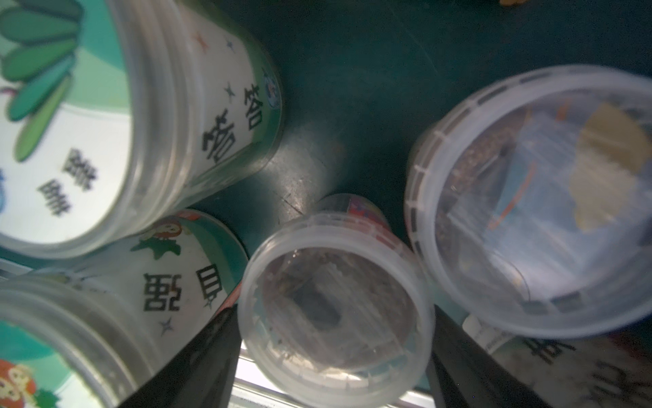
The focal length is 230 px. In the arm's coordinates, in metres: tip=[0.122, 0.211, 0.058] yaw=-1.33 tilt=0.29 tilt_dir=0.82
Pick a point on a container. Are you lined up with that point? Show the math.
Container: at (528, 191)
Going straight down, the gripper lands at: (341, 257)
Gap right in the picture ≈ 0.059 m
Gap up in the picture ≈ 0.056 m
Picture right, in the arm's axes = (cos(yaw), sin(yaw)) = (cos(-1.33), sin(-1.33)) = (0.238, -0.971)
Picture up, in the arm's axes = (-sin(yaw), cos(yaw)) = (0.971, 0.238)
Move = gap right * picture right + gap up * picture up = 0.059 * (0.238, -0.971) + 0.056 * (0.971, 0.238) = (0.068, -0.044) m
New position = tip + move = (0.122, 0.211) + (0.068, -0.044) = (0.190, 0.167) m
Length of the move = sqrt(0.068^2 + (-0.044)^2) = 0.081 m
Lined up (within 0.02 m)? 0.081 >= 0.02, so no
